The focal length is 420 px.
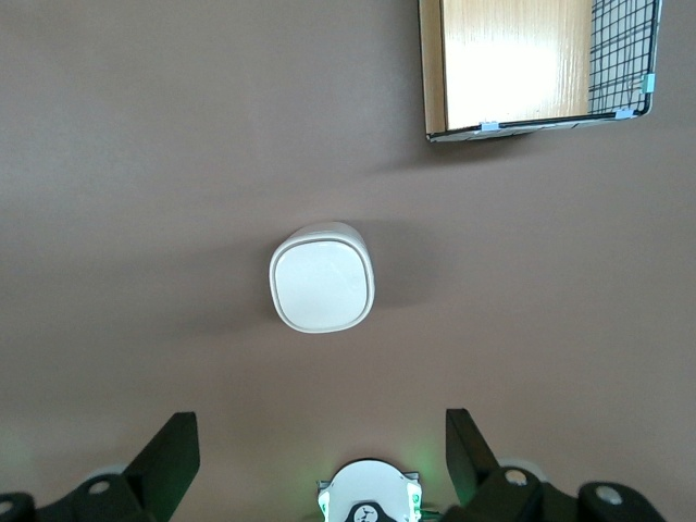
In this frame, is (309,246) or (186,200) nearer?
(309,246)

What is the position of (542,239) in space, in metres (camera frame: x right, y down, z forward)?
(0.299, -0.035, 0.660)

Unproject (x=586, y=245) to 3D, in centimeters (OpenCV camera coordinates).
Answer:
(37.1, -2.6, 66.1)

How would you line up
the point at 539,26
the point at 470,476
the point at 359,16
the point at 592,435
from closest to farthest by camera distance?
the point at 470,476, the point at 539,26, the point at 359,16, the point at 592,435

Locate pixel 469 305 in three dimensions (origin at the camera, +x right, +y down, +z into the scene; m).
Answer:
(0.191, 0.071, 0.688)

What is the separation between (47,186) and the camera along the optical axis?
0.65 meters

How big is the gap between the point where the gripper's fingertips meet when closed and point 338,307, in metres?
0.39

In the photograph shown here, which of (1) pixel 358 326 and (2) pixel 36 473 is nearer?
(1) pixel 358 326

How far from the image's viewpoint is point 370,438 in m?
0.75

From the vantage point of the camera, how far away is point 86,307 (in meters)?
0.70

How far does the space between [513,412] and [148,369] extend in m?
0.65

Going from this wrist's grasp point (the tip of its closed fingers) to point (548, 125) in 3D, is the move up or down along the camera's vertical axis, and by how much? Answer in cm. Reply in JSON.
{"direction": "up", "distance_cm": 18.2}

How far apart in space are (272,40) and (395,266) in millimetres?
380

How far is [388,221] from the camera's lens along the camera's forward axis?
65.5 cm

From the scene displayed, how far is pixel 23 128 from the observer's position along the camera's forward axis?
0.63 meters

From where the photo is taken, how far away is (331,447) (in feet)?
2.49

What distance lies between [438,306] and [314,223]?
243mm

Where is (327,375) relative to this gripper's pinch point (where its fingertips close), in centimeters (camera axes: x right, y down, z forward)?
(-3.3, 14.3, 56.8)

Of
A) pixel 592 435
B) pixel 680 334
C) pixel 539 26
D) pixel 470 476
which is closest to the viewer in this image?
pixel 470 476

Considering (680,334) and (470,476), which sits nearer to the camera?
(470,476)

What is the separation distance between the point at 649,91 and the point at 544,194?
0.28 metres

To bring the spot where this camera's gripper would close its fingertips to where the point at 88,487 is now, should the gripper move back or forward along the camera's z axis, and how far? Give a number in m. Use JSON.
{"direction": "back", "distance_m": 0.061}

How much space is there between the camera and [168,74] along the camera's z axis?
23.80 inches

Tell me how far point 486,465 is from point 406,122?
576 millimetres

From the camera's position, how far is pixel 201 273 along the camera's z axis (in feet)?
2.23

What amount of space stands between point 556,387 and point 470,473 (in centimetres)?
71.6

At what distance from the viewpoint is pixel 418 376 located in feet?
2.37
